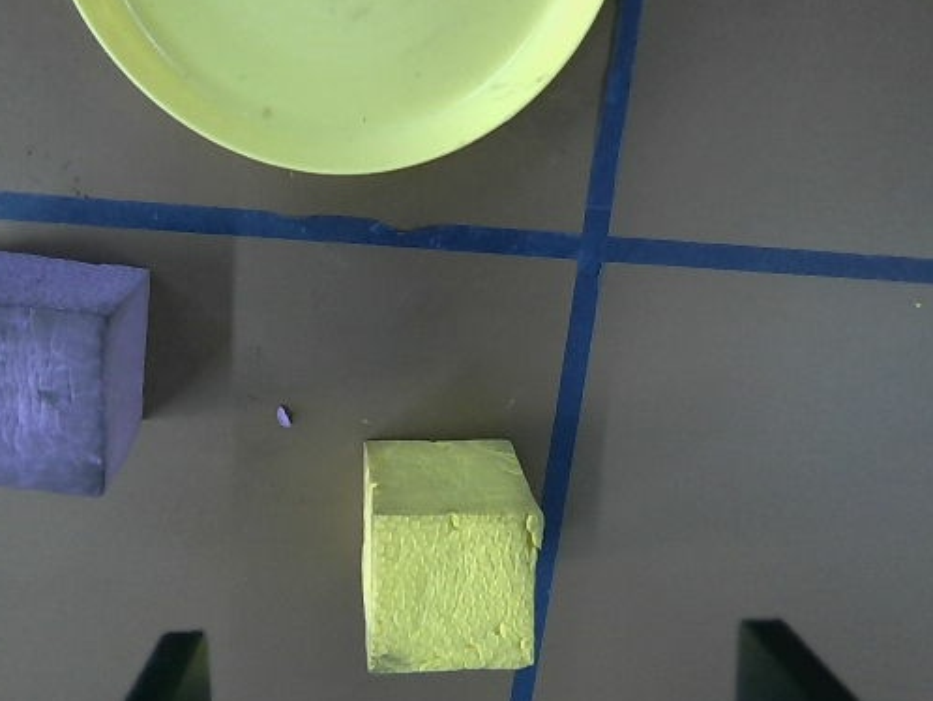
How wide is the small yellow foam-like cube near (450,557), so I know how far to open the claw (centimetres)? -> That'd be about 6.0 cm.
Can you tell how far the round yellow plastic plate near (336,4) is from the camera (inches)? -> Somewhere near 11.6 in.
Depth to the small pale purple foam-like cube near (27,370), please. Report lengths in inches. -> Somewhere near 10.4 in.
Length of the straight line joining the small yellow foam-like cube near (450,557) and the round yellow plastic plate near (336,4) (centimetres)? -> roughly 19.1 cm
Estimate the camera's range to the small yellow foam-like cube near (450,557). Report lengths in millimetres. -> Approximately 291 mm.
